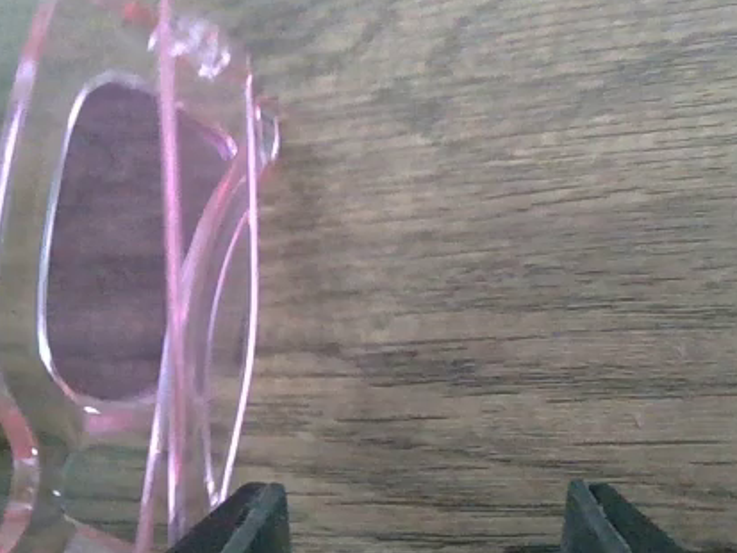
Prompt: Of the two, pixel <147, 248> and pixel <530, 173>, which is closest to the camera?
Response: Should be pixel <530, 173>.

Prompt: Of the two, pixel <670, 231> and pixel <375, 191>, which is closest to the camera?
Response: Should be pixel <670, 231>.

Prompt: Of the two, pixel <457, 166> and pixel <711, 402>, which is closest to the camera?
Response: Should be pixel <711, 402>.

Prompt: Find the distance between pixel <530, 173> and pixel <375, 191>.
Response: Approximately 0.028 meters.

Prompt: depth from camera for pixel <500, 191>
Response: Somewhere near 0.119 meters.

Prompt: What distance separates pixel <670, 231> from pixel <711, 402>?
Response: Roughly 0.027 meters in a straight line.

